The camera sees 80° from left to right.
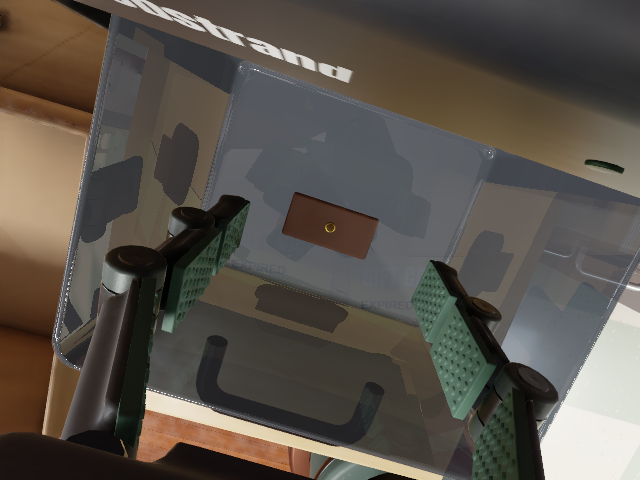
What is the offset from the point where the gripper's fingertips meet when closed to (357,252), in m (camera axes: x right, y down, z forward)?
(0.020, -0.004, 0.091)

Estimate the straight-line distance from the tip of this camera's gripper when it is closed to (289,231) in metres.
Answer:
0.094

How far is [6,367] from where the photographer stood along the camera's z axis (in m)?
0.261

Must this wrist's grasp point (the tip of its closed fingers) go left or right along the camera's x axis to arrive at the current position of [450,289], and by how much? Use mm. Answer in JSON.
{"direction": "right", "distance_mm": 48}

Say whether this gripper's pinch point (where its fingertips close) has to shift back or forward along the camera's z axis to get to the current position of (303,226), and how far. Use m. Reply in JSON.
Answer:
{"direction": "forward", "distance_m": 0.087}

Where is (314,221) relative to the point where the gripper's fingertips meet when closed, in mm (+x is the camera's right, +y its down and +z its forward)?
(-9, -25, 86)

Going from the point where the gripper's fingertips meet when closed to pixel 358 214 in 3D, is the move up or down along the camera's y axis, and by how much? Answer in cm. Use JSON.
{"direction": "up", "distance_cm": 2.9}

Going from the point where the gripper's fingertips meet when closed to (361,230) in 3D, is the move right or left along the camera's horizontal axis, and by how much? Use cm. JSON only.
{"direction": "right", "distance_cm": 2.2}

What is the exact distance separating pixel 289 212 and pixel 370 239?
57 mm

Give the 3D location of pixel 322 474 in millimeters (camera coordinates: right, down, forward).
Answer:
(4, 364, 597)

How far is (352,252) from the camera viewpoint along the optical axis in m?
0.261

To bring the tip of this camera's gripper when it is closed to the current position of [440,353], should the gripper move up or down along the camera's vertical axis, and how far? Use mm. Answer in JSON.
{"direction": "down", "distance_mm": 31}

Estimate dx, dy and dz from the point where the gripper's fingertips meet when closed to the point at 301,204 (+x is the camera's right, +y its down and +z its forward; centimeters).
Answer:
(-1.8, -3.6, 8.4)

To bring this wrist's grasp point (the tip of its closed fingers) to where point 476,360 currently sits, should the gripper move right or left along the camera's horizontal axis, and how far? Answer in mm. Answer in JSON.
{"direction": "right", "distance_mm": 44}

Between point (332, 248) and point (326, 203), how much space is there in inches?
1.22

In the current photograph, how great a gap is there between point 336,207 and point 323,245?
1.07 inches

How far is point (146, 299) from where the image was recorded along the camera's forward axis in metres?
0.092

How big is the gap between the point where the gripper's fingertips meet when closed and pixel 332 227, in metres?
0.087

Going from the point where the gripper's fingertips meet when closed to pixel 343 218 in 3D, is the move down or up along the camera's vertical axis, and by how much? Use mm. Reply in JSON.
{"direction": "up", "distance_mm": 26}

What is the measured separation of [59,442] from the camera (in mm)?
41
